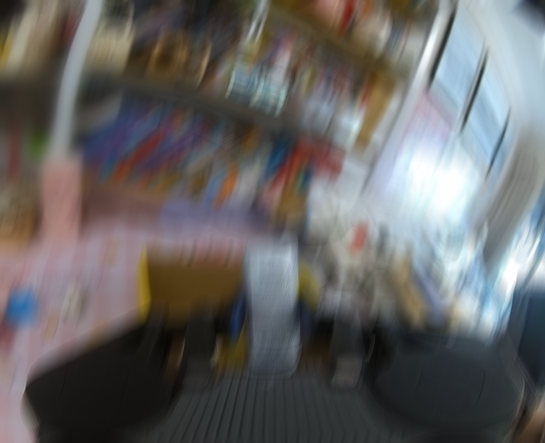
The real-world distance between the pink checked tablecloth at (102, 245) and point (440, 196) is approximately 2079 millimeters.
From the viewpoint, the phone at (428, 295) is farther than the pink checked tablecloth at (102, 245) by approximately 91 millimeters.
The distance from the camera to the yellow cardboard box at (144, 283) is 239 millimeters.
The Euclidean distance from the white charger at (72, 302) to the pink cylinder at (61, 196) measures 183 millimeters.
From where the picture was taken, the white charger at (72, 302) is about 255 millimeters away.
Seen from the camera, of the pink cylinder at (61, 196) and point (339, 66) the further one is point (339, 66).
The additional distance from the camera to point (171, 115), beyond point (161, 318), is 458 millimeters.
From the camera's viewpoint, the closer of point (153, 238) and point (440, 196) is point (153, 238).
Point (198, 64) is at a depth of 449 millimeters.
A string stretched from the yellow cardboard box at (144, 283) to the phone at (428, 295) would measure 550 millimeters.
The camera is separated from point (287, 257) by 131 millimeters.
